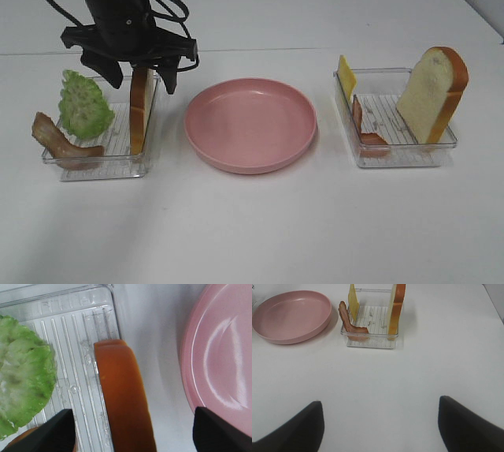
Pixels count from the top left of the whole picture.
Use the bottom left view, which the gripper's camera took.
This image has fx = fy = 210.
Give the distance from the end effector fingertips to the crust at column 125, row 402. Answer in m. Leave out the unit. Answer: 0.038
